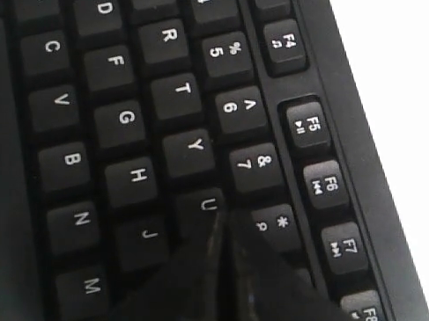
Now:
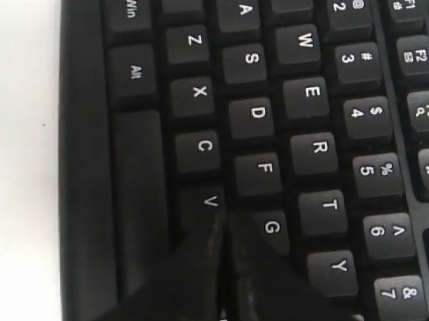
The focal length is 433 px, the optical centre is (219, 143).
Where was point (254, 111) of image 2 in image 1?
[101, 7]
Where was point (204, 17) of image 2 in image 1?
out of view
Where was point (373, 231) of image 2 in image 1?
[227, 108]
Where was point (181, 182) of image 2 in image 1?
[31, 86]
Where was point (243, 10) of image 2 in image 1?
out of view
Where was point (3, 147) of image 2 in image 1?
out of view
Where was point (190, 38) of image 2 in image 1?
out of view
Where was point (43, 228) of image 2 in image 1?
out of view
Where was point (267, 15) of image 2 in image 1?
out of view
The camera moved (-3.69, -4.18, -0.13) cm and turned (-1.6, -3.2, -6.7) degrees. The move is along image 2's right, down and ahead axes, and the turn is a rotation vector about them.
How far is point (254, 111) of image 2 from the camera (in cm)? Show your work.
Match in image 1: (101, 7)
Lens distortion: small
Corrected for the turn = (101, 7) rotated by (1.6, 3.2, 6.7) degrees = (143, -16)
Parallax in y = -16 − 111 = -127 px
Pixels from centre = -16 − 143 = -159 px
Depth = (focal length × move down − pixels from centre × move ahead) ÷ parallax = (433 × (-4.18) − (-159) × (-0.13)) ÷ (-127) = (-1809.94 − 20.67) ÷ (-127) = -1830.61 ÷ (-127) = 14.4 cm
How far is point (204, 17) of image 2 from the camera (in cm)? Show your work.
Match in image 1: out of view, so can't triangulate
Depth by eye ≈ 15.4 cm
